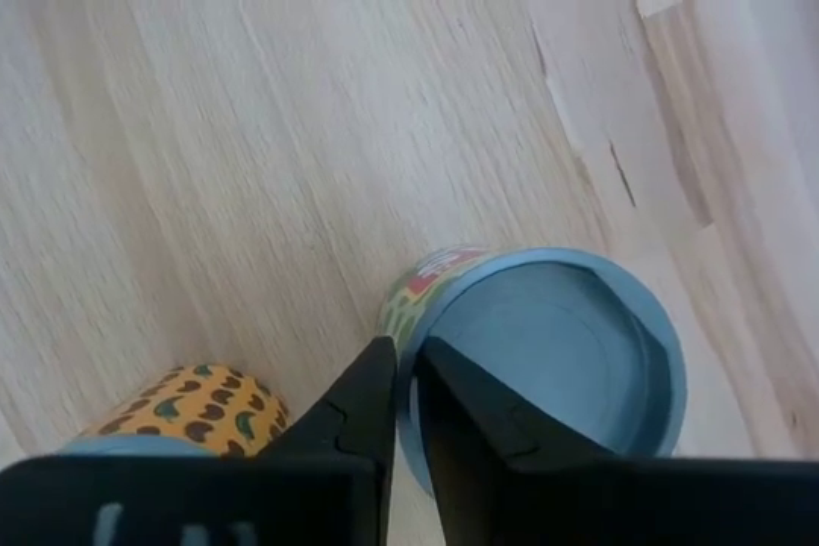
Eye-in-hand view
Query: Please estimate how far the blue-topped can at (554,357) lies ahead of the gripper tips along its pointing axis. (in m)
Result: 0.007 m
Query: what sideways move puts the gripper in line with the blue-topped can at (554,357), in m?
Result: right: 0.035 m
